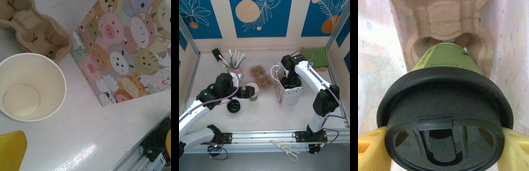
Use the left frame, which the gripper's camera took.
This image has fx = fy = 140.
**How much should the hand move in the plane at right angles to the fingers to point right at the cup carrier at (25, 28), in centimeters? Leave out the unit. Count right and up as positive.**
[-14.1, +5.3]

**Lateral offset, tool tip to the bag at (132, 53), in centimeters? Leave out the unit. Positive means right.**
+6.5

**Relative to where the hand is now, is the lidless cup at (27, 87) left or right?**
left

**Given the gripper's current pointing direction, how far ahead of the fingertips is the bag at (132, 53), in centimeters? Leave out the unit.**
17.3

